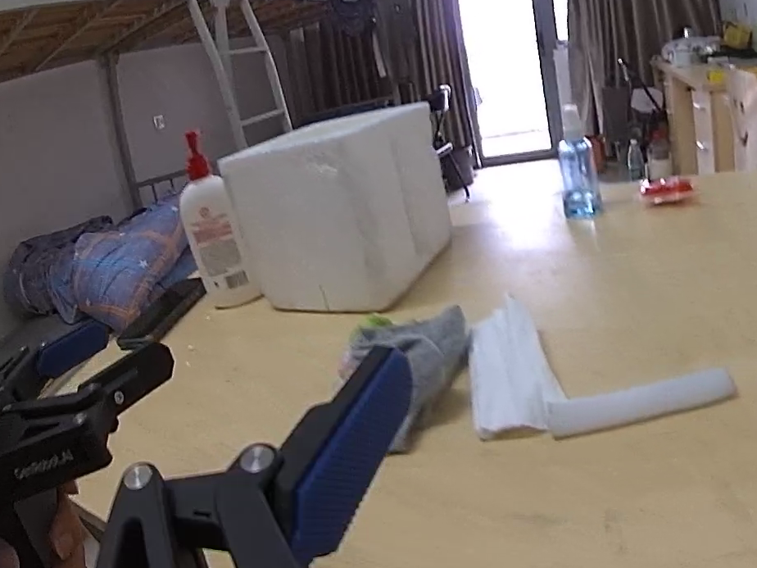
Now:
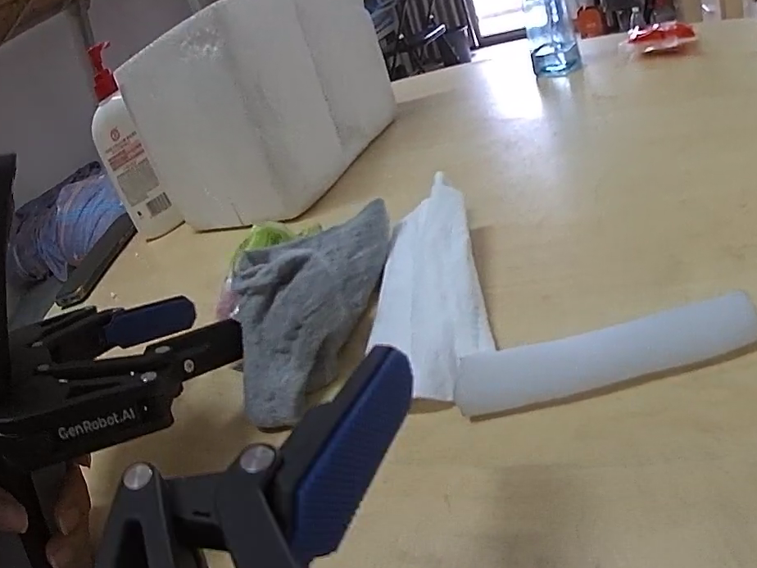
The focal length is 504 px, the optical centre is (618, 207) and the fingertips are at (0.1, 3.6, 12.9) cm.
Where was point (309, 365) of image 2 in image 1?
[415, 412]
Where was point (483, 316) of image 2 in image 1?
[556, 381]
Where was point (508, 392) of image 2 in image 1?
[580, 422]
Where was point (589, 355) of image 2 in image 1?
[633, 401]
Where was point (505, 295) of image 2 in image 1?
[567, 371]
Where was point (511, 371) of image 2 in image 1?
[580, 411]
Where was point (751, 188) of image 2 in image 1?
[736, 309]
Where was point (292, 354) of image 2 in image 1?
[409, 405]
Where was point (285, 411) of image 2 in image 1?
[398, 441]
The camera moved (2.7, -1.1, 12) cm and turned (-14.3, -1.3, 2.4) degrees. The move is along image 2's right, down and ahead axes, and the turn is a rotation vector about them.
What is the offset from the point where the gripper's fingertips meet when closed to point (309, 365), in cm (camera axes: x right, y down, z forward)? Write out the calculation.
In image 1: (415, 412)
Lens distortion: too large to triangulate
Estimated depth ≈ 16.6 cm
Right of the camera ≈ -12.3 cm
Down from the camera ≈ 6.3 cm
Offset = (right, down, depth) − fingertips = (-12.3, 6.3, 16.6) − (0.1, 3.6, 12.9) = (-12.4, 2.7, 3.7) cm
Is that point where the fingertips would close? no
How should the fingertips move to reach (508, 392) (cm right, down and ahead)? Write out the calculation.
In image 1: (580, 422)
Lens distortion: too large to triangulate
Estimated depth ≈ 16.1 cm
Right of the camera ≈ -3.8 cm
Down from the camera ≈ 6.3 cm
Offset = (right, down, depth) − fingertips = (-3.8, 6.3, 16.1) − (0.1, 3.6, 12.9) = (-3.9, 2.7, 3.2) cm
Is that point where the fingertips would close? no
